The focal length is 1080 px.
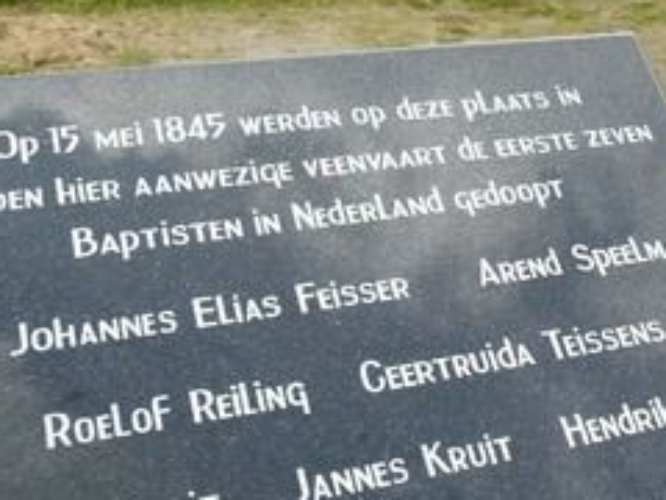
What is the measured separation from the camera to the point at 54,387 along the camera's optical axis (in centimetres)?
167

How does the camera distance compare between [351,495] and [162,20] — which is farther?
[162,20]

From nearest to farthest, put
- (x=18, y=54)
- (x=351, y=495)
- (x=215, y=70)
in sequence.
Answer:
(x=351, y=495) < (x=215, y=70) < (x=18, y=54)

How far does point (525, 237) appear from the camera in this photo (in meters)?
1.93

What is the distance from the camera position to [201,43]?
7119 mm

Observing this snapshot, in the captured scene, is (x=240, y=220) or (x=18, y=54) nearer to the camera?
(x=240, y=220)

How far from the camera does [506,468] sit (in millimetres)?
1703

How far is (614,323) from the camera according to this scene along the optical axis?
1876 mm

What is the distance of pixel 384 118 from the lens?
203 centimetres

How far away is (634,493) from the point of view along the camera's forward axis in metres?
1.73

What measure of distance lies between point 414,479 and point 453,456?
7 centimetres

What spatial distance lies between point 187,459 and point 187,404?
0.28ft

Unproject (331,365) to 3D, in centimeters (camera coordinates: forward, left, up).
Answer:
(175, 0, -18)

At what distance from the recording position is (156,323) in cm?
174

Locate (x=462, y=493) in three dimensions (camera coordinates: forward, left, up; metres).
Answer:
(1.67, -0.20, -0.37)

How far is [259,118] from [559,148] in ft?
1.89

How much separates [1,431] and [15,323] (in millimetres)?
164

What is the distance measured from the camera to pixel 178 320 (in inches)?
68.9

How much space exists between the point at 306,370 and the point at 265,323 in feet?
0.34

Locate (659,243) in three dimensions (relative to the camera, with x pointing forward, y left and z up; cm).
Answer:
(200, -62, 1)

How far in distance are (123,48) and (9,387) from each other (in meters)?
5.54

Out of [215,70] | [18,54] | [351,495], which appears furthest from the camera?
[18,54]

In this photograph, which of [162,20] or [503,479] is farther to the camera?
[162,20]
